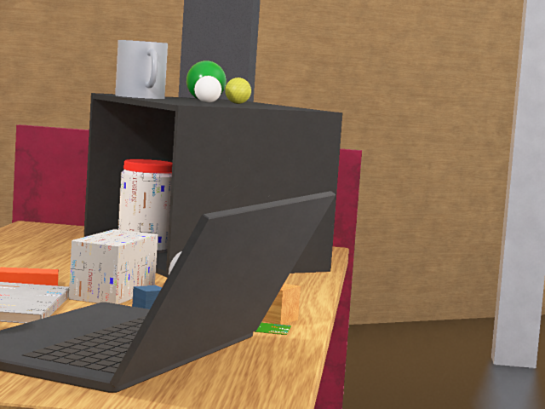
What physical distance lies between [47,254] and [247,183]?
1.147ft

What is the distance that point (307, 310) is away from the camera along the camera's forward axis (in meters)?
1.62

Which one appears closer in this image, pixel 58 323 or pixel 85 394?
pixel 85 394

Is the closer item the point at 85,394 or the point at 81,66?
the point at 85,394

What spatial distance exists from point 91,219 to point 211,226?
37.88 inches

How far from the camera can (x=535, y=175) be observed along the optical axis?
167.14 inches

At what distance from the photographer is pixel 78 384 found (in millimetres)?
1177

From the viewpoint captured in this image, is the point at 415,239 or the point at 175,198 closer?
the point at 175,198

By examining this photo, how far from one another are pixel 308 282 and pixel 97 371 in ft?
2.23

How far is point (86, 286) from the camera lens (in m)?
1.58

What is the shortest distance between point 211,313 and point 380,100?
3585 millimetres

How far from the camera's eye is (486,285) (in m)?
5.17

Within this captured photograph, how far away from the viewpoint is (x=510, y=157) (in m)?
4.33

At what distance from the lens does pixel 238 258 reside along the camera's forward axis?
1.24 metres

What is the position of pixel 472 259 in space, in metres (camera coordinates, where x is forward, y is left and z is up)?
(5.111, -0.844, -0.232)

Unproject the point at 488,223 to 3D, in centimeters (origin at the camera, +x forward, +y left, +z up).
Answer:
(512.7, -91.5, -8.1)

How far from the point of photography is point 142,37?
13.999ft
